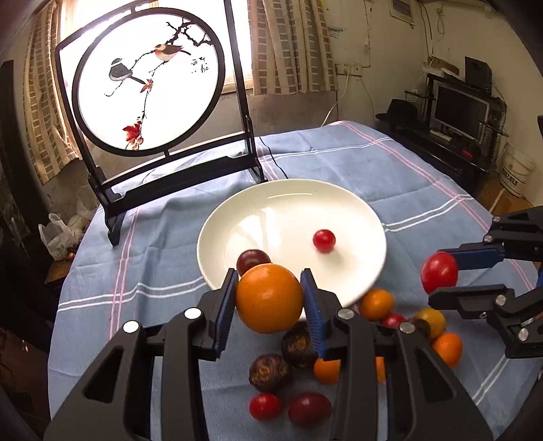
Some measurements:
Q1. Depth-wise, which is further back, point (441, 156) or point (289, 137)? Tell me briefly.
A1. Point (441, 156) is further.

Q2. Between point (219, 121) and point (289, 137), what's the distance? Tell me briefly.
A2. Around 0.560 metres, point to point.

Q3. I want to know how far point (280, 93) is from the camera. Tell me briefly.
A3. I'd say 0.823 metres.

